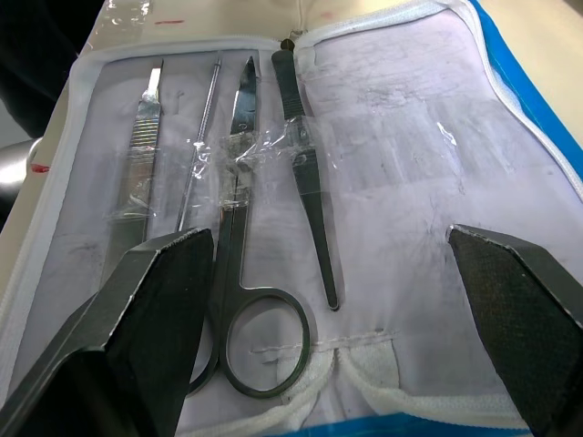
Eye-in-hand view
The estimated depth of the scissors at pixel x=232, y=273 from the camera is 9.8 centimeters.
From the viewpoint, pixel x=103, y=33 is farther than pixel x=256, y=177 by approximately 7.1 centimeters.
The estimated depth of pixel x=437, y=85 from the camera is 13.2 centimeters.
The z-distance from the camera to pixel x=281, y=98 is 13.6 centimeters.
